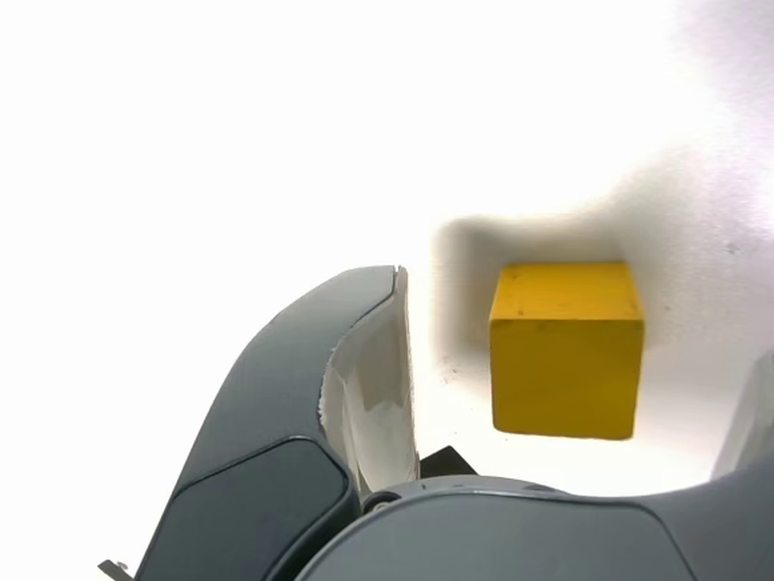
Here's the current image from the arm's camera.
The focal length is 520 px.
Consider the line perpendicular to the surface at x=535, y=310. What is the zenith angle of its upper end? About 88°
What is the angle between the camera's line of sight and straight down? About 30°
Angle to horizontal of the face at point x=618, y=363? About 2°
